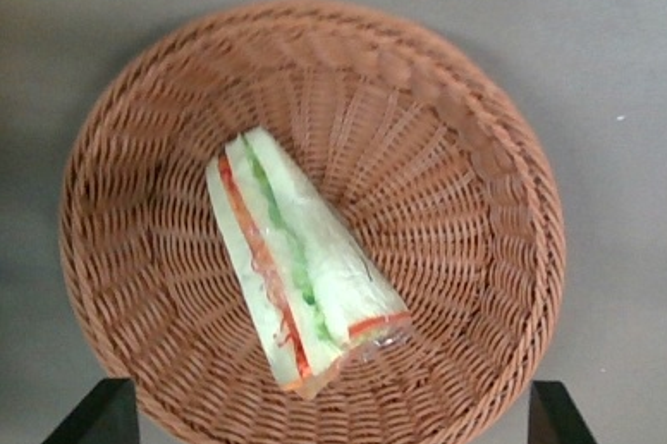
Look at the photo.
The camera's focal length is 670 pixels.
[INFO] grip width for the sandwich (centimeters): 6.6
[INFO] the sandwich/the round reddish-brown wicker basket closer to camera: sandwich
